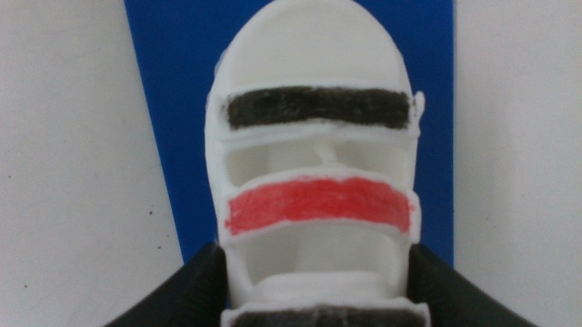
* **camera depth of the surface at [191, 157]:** 16 cm
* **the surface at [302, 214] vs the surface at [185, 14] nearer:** The surface at [302, 214]
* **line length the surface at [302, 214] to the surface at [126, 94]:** 9 cm
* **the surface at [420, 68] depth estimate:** 15 cm
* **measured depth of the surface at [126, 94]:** 15 cm
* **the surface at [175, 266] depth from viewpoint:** 17 cm
